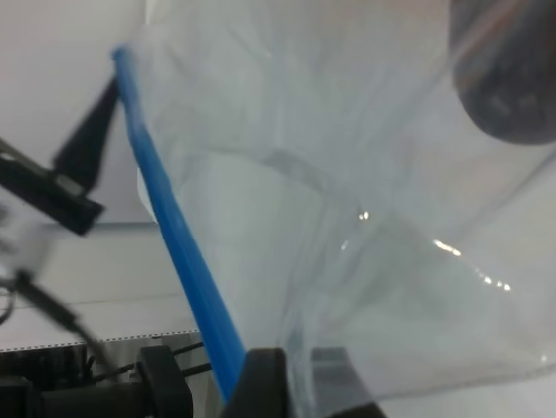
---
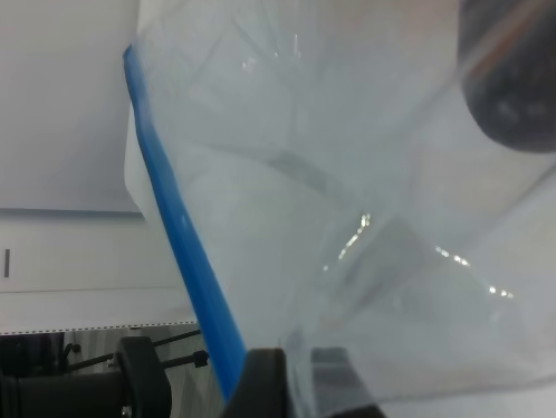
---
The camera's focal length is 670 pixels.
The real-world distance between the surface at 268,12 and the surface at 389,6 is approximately 14.8 cm.
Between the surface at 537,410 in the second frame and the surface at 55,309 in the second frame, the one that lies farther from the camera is the surface at 55,309 in the second frame.
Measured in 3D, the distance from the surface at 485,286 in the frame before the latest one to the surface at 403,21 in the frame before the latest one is 15.1 cm.
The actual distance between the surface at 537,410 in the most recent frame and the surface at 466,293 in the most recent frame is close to 5.7 cm.
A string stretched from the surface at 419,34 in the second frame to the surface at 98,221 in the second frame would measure 123.2 cm.
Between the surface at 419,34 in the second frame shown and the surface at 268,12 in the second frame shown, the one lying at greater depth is the surface at 268,12 in the second frame shown.
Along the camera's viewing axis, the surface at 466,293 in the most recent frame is 30.8 cm out.
